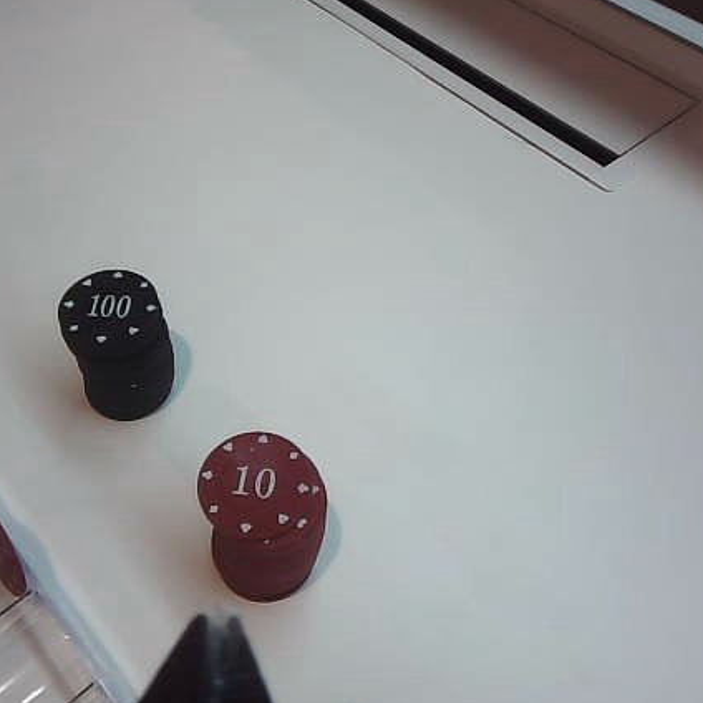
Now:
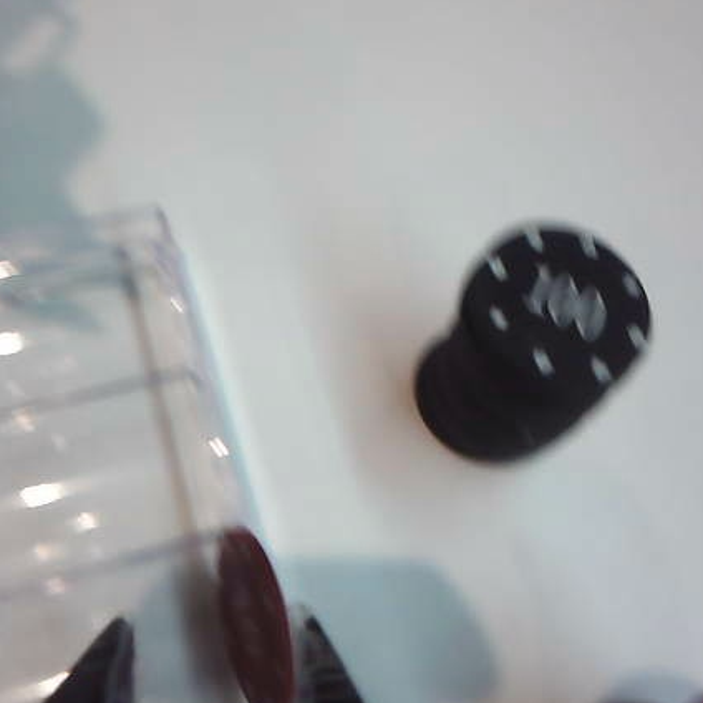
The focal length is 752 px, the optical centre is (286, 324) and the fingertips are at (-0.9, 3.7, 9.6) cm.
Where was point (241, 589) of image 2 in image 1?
out of view
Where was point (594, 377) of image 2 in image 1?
[130, 334]
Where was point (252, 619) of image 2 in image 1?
out of view
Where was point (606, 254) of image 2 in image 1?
[127, 273]
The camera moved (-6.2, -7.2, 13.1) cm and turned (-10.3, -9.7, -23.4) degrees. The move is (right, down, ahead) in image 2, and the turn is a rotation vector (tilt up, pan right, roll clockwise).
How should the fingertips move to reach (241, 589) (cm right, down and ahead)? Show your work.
Same point in image 1: out of view, so can't triangulate
Estimated depth ≈ 16.1 cm
Right of the camera = (x - centre x) × depth / focal length = (241 - 286) × 16.1 / 752 = -1.0 cm
Down from the camera = (y - centre y) × depth / focal length = (589 - 324) × 16.1 / 752 = 5.7 cm
Offset = (right, down, depth) - fingertips = (-1.0, 5.7, 16.1) - (-0.9, 3.7, 9.6) = (-0.1, 2.0, 6.5) cm
Would the fingertips close on that exact spot? no
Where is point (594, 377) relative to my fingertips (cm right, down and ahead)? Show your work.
Same point in image 1: (130, 334)
Lens distortion: small
Corrected for the turn = (130, 334) rotated by (10.3, 9.7, 23.4) degrees = (291, 165)
Shift in x = 291 - 594 = -303 px
Pixels from centre = 291 - 286 = 5 px
Depth = (focal length × move right - pixels from centre × move ahead) / shift = (752 × (-6.2) - 5 × 13.1) / (-303) = (-4662.4 - 65.5) / (-303) = -4727.9 / (-303) = 15.6 cm
Right of the camera = (x - centre x) × depth / focal length = (594 - 286) × 15.6 / 752 = 6.4 cm
Down from the camera = (y - centre y) × depth / focal length = (377 - 324) × 15.6 / 752 = 1.1 cm
Offset = (right, down, depth) - fingertips = (6.4, 1.1, 15.6) - (-0.9, 3.7, 9.6) = (7.3, -2.6, 6.0) cm
Would the fingertips close on that exact spot? no
